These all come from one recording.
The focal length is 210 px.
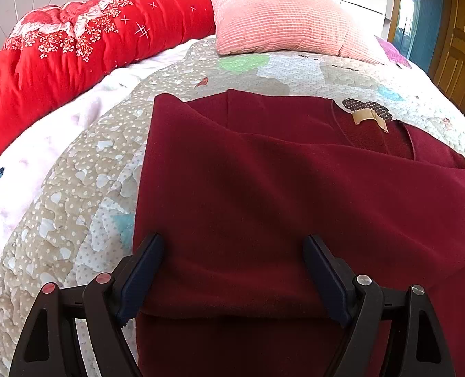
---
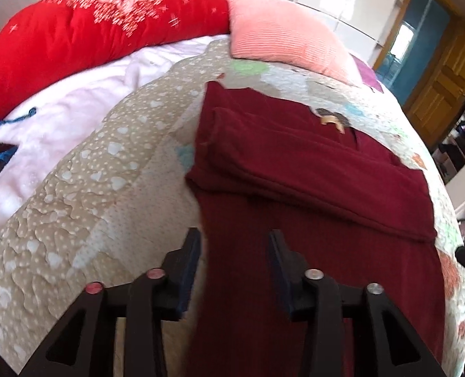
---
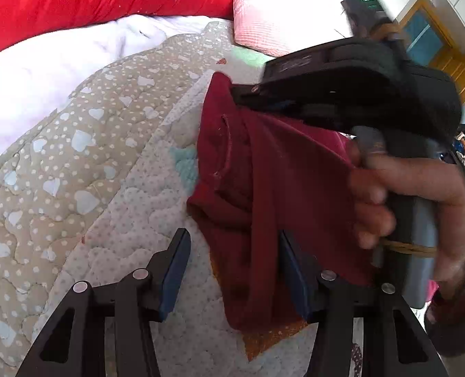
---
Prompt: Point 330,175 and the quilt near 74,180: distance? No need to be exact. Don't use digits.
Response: Seven inches

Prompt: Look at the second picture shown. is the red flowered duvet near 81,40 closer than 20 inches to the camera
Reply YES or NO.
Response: YES

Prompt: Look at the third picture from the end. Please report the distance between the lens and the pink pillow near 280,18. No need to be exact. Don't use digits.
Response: Eleven inches

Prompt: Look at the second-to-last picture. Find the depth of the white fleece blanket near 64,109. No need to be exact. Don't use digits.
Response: Nine inches

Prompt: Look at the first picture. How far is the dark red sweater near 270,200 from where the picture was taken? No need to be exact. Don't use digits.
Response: Five inches

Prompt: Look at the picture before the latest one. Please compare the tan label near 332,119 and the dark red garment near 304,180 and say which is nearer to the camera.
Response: The dark red garment

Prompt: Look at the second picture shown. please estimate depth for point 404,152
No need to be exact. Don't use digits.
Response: Fourteen inches

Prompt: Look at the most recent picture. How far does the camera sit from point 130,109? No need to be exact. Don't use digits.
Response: Six inches

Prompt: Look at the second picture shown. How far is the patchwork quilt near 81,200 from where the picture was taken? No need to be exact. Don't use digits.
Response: Six inches

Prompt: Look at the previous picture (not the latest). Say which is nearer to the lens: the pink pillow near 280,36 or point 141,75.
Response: Point 141,75

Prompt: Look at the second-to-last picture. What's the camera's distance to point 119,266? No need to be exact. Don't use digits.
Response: Five inches

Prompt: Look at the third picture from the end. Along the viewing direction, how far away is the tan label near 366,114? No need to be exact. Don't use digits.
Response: Seven inches

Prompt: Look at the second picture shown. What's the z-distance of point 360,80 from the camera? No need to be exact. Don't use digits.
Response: Twenty inches

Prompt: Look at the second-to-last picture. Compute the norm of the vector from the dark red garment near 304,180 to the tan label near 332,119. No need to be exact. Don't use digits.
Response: Eight inches

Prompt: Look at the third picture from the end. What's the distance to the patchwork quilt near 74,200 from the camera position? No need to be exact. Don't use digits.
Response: Five inches

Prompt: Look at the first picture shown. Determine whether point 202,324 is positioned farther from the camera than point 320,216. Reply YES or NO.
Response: NO

